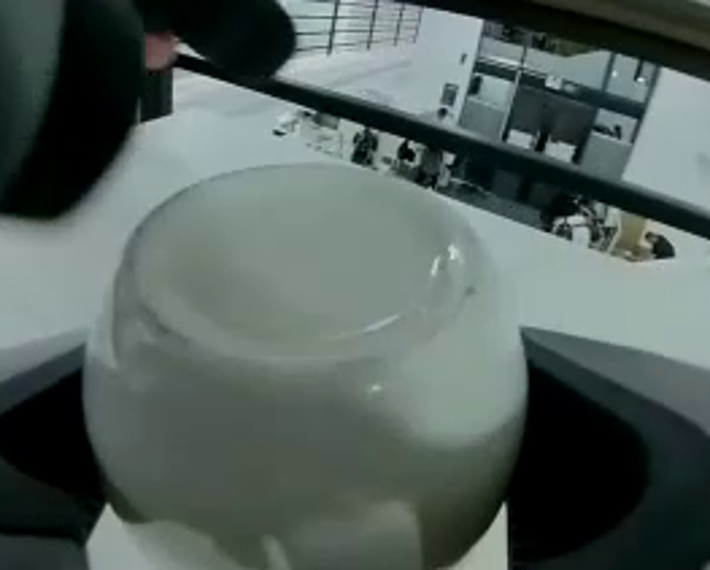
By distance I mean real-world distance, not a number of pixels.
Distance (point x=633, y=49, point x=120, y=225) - 52.5 centimetres
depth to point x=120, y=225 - 28.3 centimetres
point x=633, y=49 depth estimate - 34.3 centimetres
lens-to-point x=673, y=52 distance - 32.4 centimetres
